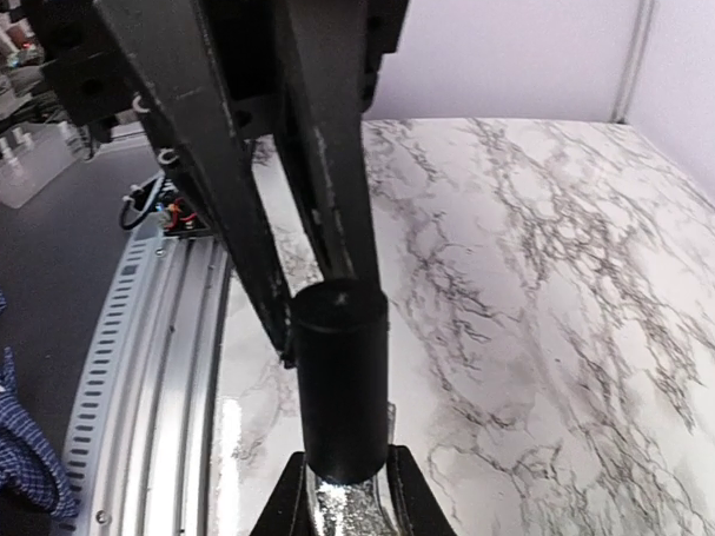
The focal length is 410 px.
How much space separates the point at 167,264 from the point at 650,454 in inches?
18.75

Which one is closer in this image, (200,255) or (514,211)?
(200,255)

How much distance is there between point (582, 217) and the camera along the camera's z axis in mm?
439

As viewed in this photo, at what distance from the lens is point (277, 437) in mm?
268

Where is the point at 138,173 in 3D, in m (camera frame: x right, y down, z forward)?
(-0.320, -0.138, 0.526)

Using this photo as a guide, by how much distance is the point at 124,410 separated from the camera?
276mm

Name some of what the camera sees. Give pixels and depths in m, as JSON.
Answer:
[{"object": "bottle", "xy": [349, 513], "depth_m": 0.066}, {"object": "cap", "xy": [341, 383], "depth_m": 0.061}]

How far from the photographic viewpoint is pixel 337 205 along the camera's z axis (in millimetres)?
69

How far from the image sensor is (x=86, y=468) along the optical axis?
0.784 ft

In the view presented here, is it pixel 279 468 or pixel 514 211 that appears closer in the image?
pixel 279 468

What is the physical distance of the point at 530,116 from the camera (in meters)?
0.694

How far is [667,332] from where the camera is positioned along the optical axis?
0.317m

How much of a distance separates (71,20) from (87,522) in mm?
311

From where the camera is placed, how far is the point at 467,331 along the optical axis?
1.085 ft

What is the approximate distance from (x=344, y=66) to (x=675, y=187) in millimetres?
667

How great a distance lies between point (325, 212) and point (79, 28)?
0.228 feet

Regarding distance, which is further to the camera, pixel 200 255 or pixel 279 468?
pixel 200 255

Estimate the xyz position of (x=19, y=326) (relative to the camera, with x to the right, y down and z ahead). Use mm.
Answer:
(-364, 65, 330)
